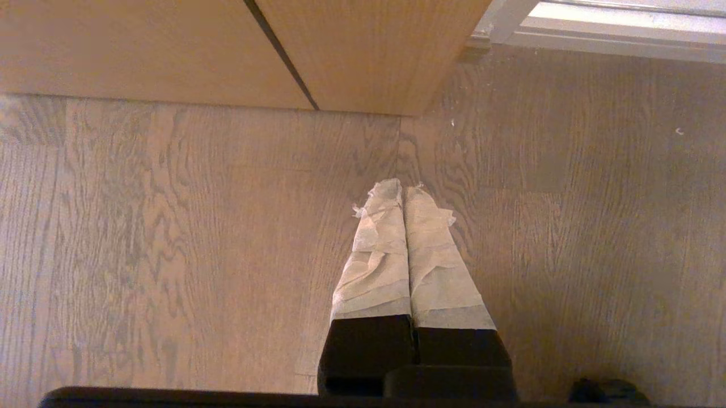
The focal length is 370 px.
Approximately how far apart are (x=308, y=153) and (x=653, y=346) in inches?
24.66

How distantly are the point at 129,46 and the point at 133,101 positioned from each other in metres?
0.28

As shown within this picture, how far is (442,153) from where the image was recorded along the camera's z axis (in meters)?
0.57

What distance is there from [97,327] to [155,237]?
180 millimetres

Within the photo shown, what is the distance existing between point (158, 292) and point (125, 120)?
0.28 metres

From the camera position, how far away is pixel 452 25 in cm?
25.8

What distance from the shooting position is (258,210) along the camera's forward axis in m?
0.58

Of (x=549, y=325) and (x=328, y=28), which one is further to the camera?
(x=549, y=325)

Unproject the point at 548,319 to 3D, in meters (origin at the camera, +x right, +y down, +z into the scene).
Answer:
(0.293, 0.176, 0.579)

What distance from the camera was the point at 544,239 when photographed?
575mm

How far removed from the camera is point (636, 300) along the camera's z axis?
577 mm

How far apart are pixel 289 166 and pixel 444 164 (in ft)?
0.79

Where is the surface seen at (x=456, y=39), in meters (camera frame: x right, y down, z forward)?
(0.071, -0.130, 0.281)

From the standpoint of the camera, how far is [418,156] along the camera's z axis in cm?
57.3

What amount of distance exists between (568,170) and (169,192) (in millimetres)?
626

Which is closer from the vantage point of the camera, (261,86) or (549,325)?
(261,86)

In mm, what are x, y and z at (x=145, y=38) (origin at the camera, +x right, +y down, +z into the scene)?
(-186, -145, 312)

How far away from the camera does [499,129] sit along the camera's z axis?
0.57 metres

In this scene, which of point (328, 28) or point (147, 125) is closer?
point (328, 28)

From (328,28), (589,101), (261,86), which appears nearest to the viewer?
(328,28)

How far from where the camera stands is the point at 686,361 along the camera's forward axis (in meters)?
0.58

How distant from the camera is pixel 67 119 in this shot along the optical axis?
57.5 centimetres

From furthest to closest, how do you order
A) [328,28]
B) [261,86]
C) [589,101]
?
[589,101]
[261,86]
[328,28]
